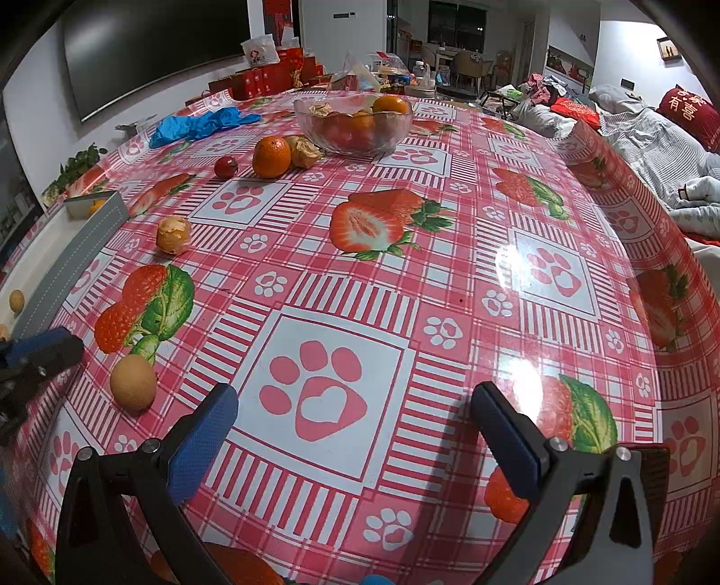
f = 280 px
farthest of the point at (567, 157) and the point at (274, 249): The point at (567, 157).
3D dist the point at (318, 321) to the point at (444, 240): 10 cm.
depth margin the point at (444, 240) over the point at (152, 341): 4 cm.
